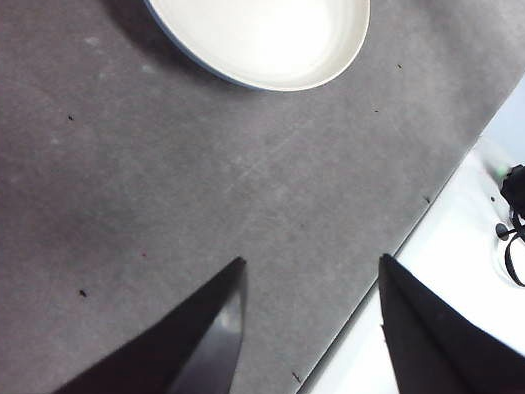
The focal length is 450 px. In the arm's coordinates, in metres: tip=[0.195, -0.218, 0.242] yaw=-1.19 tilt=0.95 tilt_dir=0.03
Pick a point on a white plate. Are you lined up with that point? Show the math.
White plate: pixel (263, 0)
Where the gripper would land if it went straight down: (169, 357)
Offset right in the image ~ 0.033 m
Offset up in the image ~ 0.302 m
Image right, in the arm's axes = (cos(yaw), sin(yaw)) = (cos(-1.19), sin(-1.19)) = (0.372, -0.928)
Image up, in the arm's axes = (-sin(yaw), cos(yaw)) = (0.928, 0.372)
Move = offset right * image right + offset up * image up = 0.033 * (0.372, -0.928) + 0.302 * (0.928, 0.372) = (0.293, 0.082) m
Target = tip + move = (0.195, -0.218) + (0.293, 0.082) = (0.488, -0.136) m
Distance to move = sqrt(0.293**2 + 0.082**2) = 0.304 m
Lined up (within 0.02 m)? 0.304 >= 0.02, so no
